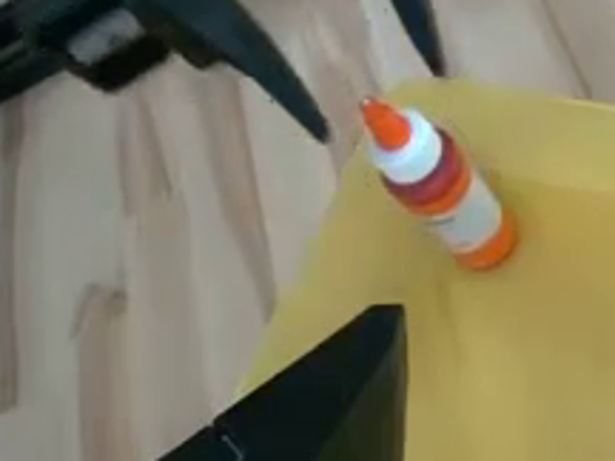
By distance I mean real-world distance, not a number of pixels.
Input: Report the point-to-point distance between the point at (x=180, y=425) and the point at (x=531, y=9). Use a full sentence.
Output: Between the point at (x=180, y=425) and the point at (x=531, y=9), the distance is 28.2 centimetres.
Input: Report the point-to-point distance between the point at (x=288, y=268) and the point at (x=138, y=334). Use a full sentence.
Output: Between the point at (x=288, y=268) and the point at (x=138, y=334), the distance is 9.4 centimetres.
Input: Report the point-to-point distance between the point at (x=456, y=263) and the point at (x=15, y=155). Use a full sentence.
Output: Between the point at (x=456, y=263) and the point at (x=15, y=155), the distance is 34.2 centimetres.
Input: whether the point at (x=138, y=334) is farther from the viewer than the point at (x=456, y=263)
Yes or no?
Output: Yes.
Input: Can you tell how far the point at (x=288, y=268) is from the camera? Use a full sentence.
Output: The camera is separated from the point at (x=288, y=268) by 49.4 centimetres.
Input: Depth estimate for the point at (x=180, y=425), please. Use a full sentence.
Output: From the lens, the point at (x=180, y=425) is about 48.4 centimetres away.
